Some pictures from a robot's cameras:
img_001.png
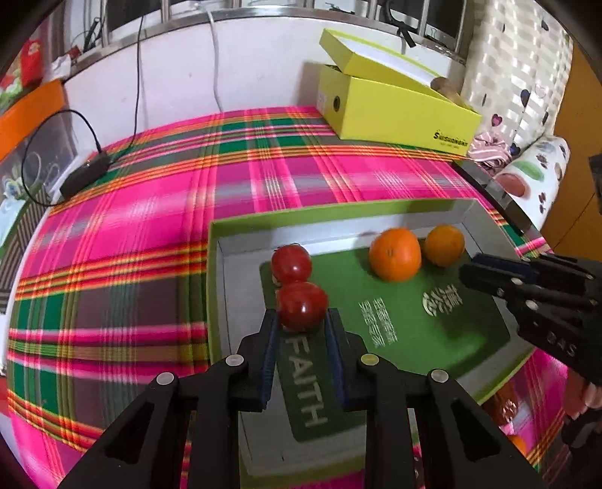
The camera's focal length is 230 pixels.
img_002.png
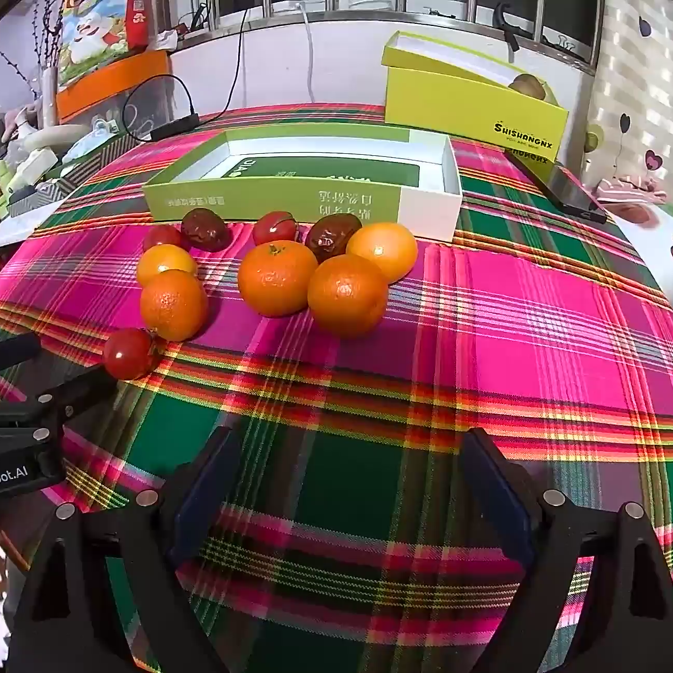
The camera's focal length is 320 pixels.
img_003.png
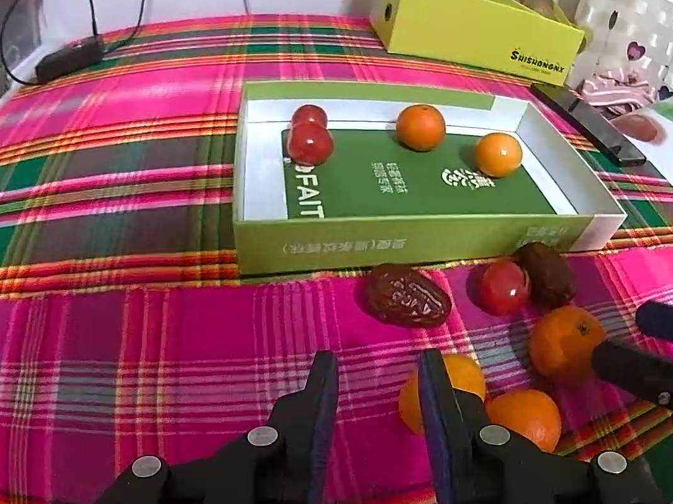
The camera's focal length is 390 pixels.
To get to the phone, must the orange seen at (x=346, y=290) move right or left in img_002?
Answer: right
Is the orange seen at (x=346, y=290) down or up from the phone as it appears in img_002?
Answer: down
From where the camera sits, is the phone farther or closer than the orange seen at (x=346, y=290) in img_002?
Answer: farther
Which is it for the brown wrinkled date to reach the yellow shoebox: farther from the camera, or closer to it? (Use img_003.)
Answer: farther
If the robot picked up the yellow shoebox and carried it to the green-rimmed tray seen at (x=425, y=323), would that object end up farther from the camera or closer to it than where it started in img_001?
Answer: closer
